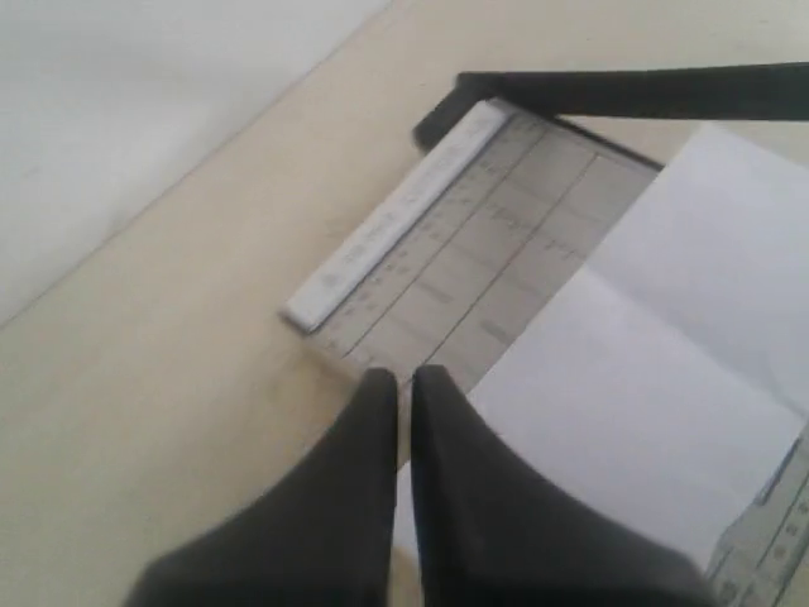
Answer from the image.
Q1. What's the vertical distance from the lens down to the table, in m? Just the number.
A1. 0.296

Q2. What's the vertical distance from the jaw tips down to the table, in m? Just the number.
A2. 0.177

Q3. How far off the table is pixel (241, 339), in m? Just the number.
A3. 0.000

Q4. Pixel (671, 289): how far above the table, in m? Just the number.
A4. 0.037

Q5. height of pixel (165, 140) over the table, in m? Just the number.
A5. 0.031

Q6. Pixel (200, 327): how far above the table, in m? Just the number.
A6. 0.000

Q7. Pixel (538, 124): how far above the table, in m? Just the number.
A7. 0.038

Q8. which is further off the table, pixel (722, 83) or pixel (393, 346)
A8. pixel (722, 83)

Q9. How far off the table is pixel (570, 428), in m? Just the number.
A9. 0.036

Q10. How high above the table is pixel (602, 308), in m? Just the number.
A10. 0.037

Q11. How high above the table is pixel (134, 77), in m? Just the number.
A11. 0.078

